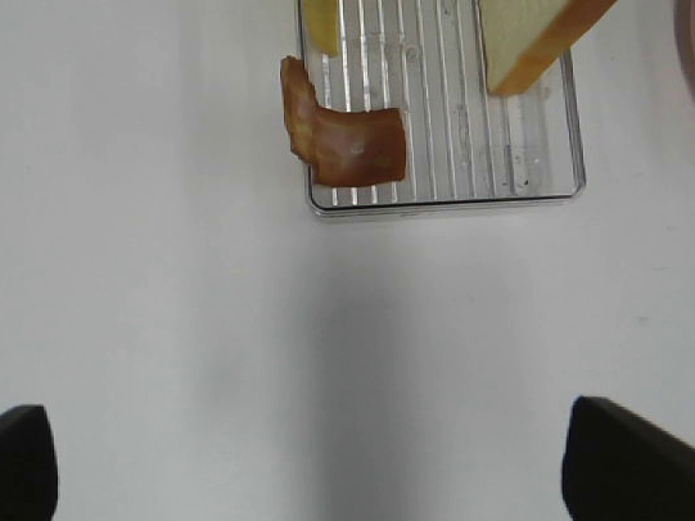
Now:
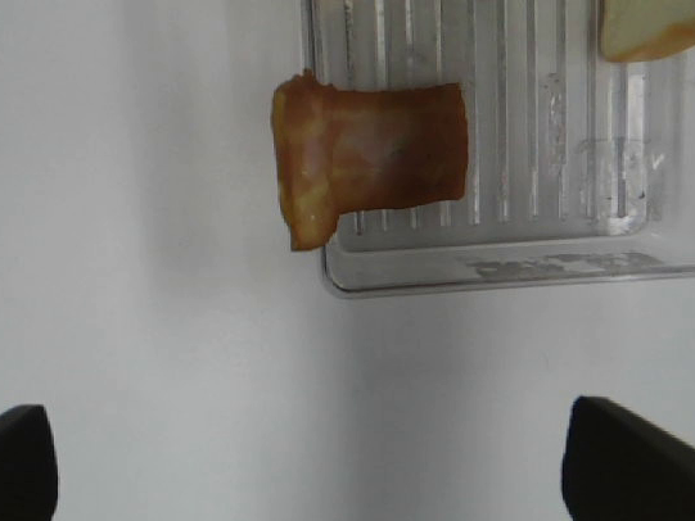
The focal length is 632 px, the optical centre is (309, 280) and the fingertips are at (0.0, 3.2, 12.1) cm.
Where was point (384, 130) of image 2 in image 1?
[350, 136]
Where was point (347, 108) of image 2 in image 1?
[326, 118]
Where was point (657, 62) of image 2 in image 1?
[525, 95]
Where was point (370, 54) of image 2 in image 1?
[340, 91]
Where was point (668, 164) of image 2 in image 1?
[541, 164]
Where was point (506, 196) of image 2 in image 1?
[433, 182]
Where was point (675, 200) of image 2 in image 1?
[547, 184]
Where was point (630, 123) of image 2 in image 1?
[513, 136]
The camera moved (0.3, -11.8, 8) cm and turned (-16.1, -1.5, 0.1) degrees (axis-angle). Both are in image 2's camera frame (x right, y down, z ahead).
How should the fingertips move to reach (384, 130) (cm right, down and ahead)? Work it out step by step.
Match in image 1: (350, 136)
Lens distortion: small
Corrected for the turn = (350, 136) rotated by (16.1, 1.5, -0.1) degrees = (372, -70)
Disparity in y = -70 - 130 = -200 px
Pixels from centre = -70 - 280 = -350 px
Depth = (focal length * move down - pixels from centre * move ahead) / disparity = (632 * (-11.8) - (-350) * 8) / (-200) = (-7457.6 - (-2800)) / (-200) = -4657.6 / (-200) = 23.3 cm
Right of the camera = (x - centre x) * depth / focal length = (384 - 309) * 23.3 / 632 = 2.8 cm
Down from the camera = (y - centre y) * depth / focal length = (130 - 280) * 23.3 / 632 = -5.5 cm
Offset = (right, down, depth) - fingertips = (2.8, -5.5, 23.3) - (0.0, 3.2, 12.1) = (2.8, -8.7, 11.2) cm
If I closed now, would that point be between the fingertips? no
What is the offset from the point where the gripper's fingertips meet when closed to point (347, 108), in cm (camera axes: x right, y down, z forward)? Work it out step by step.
Match in image 1: (326, 118)
Lens distortion: small
Corrected for the turn = (326, 118) rotated by (16.1, 1.5, -0.1) degrees = (345, -92)
Disparity in y = -92 - 108 = -200 px
Pixels from centre = -92 - 280 = -372 px
Depth = (focal length * move down - pixels from centre * move ahead) / disparity = (632 * (-11.8) - (-372) * 8) / (-200) = (-7457.6 - (-2976)) / (-200) = -4481.6 / (-200) = 22.4 cm
Right of the camera = (x - centre x) * depth / focal length = (347 - 309) * 22.4 / 632 = 1.3 cm
Down from the camera = (y - centre y) * depth / focal length = (108 - 280) * 22.4 / 632 = -6.1 cm
Offset = (right, down, depth) - fingertips = (1.3, -6.1, 22.4) - (0.0, 3.2, 12.1) = (1.3, -9.3, 10.3) cm
If I closed now, would that point be between the fingertips? no
